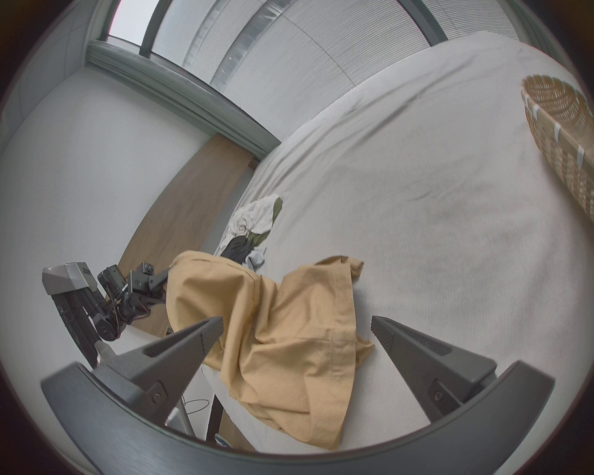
Query: How much distance separates the camera from the surface at (316, 289)? (Unit: centimetres)
Result: 18.8 cm.
Query: For this image, determine the depth of the surface at (255, 254). (Unit: centimetres)
Result: 43.9 cm.
Query: how far away is the surface at (329, 348) from the camera in this shot
(Unit: centimetres)
Result: 12.9 cm.
